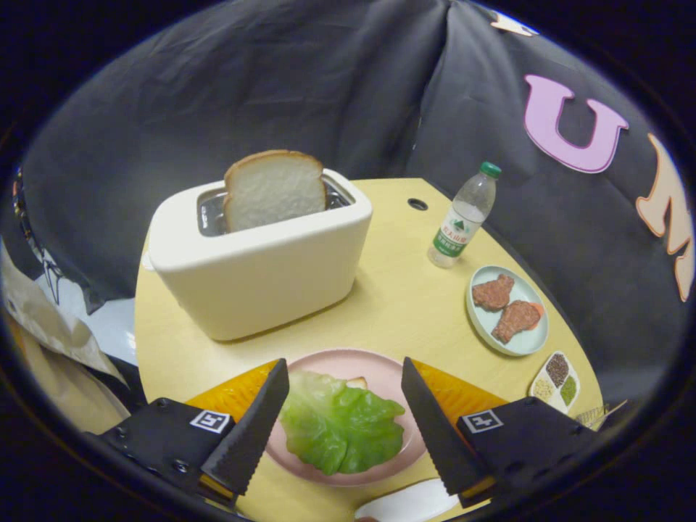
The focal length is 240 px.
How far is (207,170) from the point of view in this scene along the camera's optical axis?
58.8 cm

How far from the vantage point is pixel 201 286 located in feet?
0.563

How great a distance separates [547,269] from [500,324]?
1.084ft

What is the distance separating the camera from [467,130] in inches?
21.30

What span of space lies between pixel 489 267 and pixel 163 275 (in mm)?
481

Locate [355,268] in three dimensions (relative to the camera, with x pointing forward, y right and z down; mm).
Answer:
(290, 9, 11)

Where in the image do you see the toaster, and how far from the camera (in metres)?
(257, 272), 0.196 metres

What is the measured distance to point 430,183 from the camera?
726mm

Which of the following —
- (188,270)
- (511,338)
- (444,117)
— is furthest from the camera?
(444,117)

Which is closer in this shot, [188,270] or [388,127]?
[188,270]

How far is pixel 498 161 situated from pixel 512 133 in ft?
0.376

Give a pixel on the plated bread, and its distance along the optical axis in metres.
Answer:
(358,382), 0.231 metres

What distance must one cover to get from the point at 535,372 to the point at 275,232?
0.466 m

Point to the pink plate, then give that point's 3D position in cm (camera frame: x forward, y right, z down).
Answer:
(333, 360), at (25.2, -1.8, 13.2)

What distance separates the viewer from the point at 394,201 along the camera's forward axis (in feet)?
1.871

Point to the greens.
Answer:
(341,427)

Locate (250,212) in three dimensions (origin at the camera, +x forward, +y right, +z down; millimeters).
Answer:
(206, -91, -52)

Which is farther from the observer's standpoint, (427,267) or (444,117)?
(444,117)

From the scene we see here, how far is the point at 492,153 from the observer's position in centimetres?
51.1

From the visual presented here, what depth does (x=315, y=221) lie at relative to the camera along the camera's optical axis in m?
0.201

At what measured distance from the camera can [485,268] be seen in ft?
1.285
